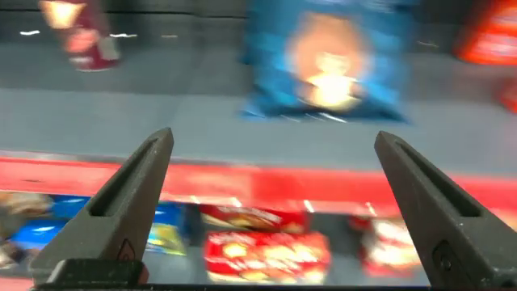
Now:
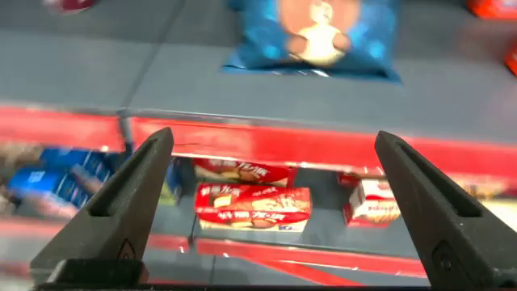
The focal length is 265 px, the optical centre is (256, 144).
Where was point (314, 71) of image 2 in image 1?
[326, 116]
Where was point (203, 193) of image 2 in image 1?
[213, 242]
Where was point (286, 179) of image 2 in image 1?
[298, 226]
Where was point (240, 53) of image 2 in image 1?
[255, 102]
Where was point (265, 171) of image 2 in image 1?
[276, 217]
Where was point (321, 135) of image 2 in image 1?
[341, 177]
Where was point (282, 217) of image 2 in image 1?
[296, 265]
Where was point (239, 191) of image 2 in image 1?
[250, 238]
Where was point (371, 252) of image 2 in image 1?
out of view
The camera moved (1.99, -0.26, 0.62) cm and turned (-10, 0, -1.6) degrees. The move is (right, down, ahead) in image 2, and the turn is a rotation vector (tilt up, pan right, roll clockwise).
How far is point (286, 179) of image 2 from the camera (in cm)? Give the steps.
Match in image 1: (298, 226)
Lens distortion: small
Without the rotation = (298, 226) rotated by (10, 0, 1.6) degrees = (295, 179)
Shift in x = 295 - 286 = 9 px, too small to triangulate
Estimated depth ~ 54.5 cm
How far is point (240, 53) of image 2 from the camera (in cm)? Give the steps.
Match in image 1: (255, 102)
Lens distortion: small
Without the rotation = (255, 102) rotated by (10, 0, 1.6) degrees = (257, 53)
Shift in x = 257 - 240 = 17 px
Pixels from centre = 257 - 256 = 1 px
Depth = (focal length * move right - pixels from centre * move ahead) / shift = (265 * 1.99 - 1 * 0.62) / 17 = (527.35 - 0.62) / 17 = 526.73 / 17 = 31.0 cm
